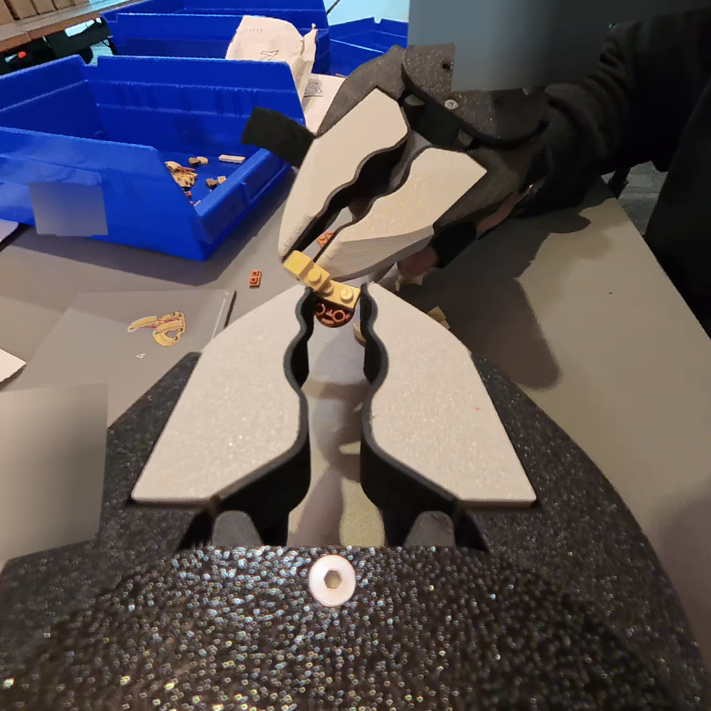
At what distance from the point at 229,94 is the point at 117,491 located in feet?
1.474

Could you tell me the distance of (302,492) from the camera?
7.8cm

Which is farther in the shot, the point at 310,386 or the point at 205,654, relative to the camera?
the point at 310,386

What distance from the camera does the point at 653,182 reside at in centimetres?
177.6

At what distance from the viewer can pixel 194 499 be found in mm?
63

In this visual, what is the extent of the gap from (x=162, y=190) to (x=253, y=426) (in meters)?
0.250

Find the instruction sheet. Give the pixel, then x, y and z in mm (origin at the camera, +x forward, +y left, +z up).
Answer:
(174, 326), at (266, 130, 23)

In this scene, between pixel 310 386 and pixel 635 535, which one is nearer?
pixel 635 535

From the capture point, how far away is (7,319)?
0.277m

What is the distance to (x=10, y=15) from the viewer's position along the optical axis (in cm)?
161.2

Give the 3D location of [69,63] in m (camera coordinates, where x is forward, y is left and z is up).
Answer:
(0.394, 0.331, 0.339)

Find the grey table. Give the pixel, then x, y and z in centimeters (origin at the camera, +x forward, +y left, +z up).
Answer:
(597, 358), at (24.6, -14.9, 0.0)

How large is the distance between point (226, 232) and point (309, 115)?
0.700ft

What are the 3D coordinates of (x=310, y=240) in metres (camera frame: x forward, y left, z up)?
(0.154, 0.019, 0.049)

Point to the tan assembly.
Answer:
(322, 279)

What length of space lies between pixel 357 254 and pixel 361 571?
0.116 meters

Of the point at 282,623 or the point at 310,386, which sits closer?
the point at 282,623

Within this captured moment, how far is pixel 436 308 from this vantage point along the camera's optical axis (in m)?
0.262

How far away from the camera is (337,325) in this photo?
0.141 m

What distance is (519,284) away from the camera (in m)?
0.290
